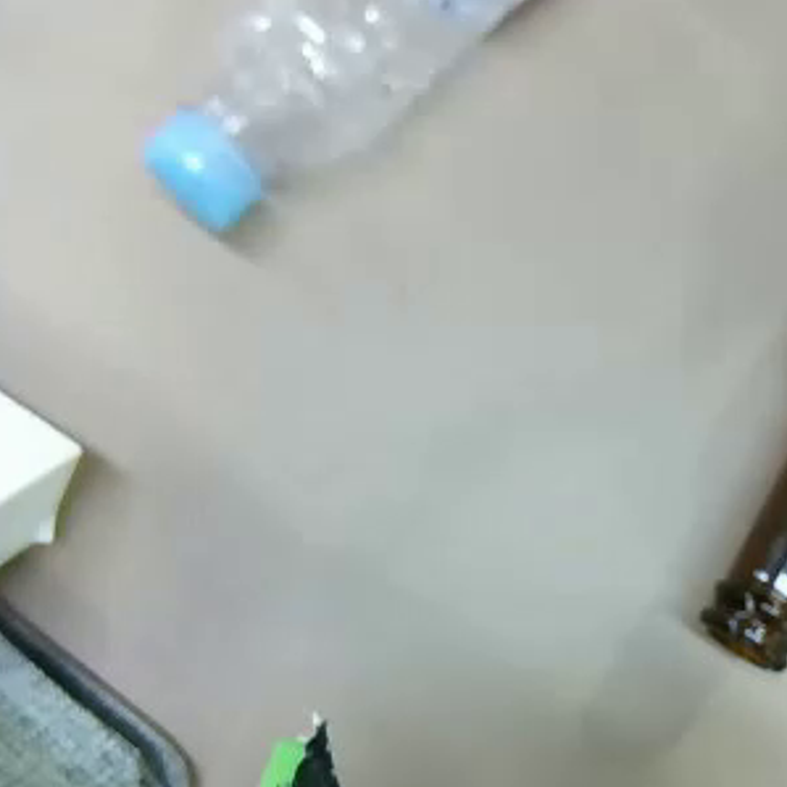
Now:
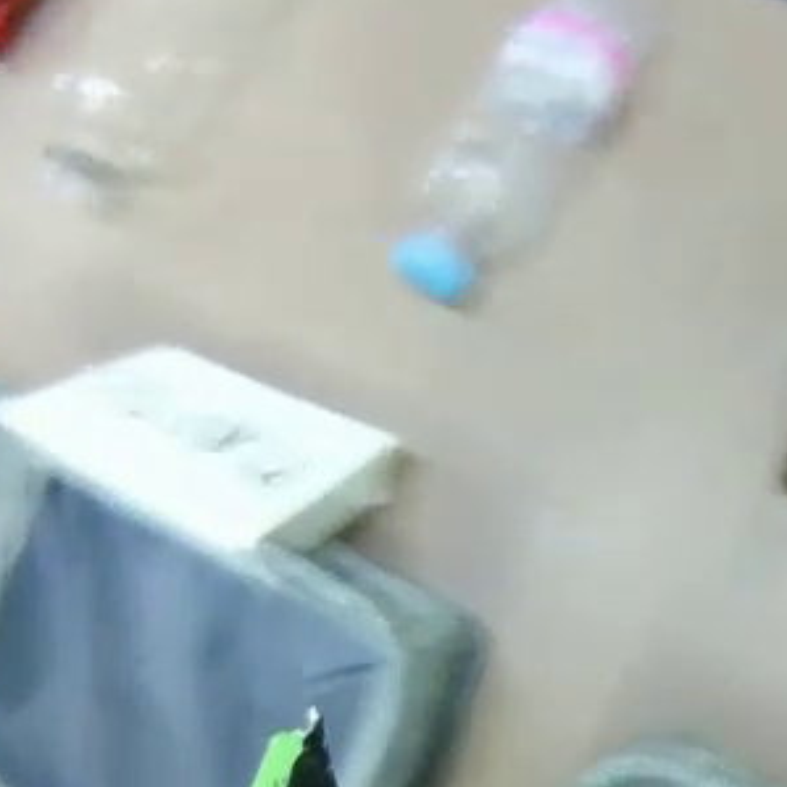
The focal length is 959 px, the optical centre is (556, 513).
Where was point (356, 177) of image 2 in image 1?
[121, 16]
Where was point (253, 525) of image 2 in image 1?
out of view
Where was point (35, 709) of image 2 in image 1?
out of view
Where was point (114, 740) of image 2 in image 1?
out of view
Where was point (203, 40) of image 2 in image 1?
out of view
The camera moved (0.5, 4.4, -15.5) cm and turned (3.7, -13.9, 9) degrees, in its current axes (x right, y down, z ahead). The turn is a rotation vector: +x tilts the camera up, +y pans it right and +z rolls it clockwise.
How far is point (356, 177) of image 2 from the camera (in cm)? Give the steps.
Same point in image 1: (121, 16)
Lens distortion: too large to triangulate
Estimated depth ~ 44.5 cm
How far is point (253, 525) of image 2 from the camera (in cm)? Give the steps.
Same point in image 1: out of view, so can't triangulate
Estimated depth ~ 31.9 cm
